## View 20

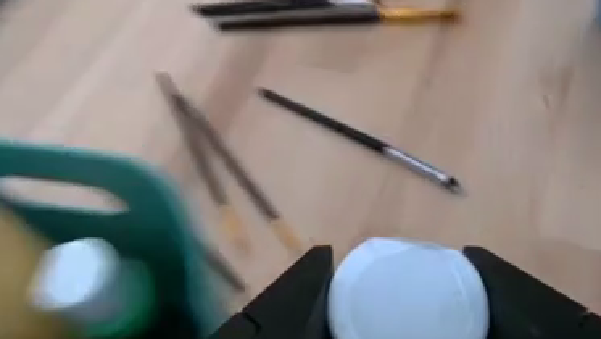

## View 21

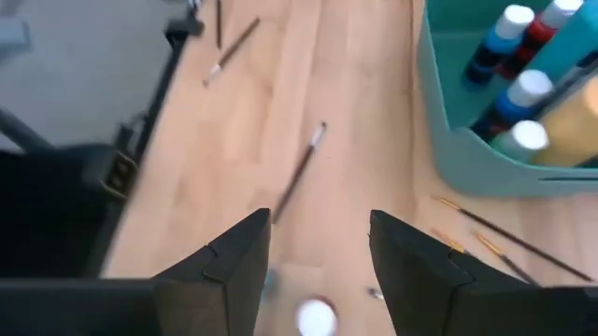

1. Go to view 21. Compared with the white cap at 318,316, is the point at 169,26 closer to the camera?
No.
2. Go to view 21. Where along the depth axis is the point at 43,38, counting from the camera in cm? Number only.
170.2
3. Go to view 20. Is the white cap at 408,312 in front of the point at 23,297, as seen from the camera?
Yes.
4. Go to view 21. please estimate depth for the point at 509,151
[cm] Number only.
25.9
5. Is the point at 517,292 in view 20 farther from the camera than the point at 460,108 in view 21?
No.
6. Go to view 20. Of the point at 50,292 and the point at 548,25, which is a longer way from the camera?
point at 548,25
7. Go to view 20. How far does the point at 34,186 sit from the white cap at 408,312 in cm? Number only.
33.9
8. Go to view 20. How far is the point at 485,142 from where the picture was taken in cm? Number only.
30.8
